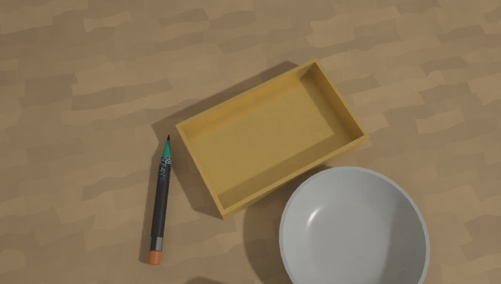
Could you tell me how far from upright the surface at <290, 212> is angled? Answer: 33 degrees.
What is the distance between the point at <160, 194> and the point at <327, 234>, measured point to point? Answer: 14.3cm.
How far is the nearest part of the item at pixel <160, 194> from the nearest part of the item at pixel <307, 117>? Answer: 0.8cm.
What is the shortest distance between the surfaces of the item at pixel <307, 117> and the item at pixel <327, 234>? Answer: 0.7cm.
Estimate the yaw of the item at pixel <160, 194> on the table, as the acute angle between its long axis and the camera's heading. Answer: 1 degree.
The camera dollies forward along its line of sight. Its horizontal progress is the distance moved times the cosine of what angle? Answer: 70 degrees.
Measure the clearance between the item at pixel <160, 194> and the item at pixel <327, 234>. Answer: 9.5cm.
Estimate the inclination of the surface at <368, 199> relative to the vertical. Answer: 54 degrees.
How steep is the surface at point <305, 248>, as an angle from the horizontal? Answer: 25 degrees.
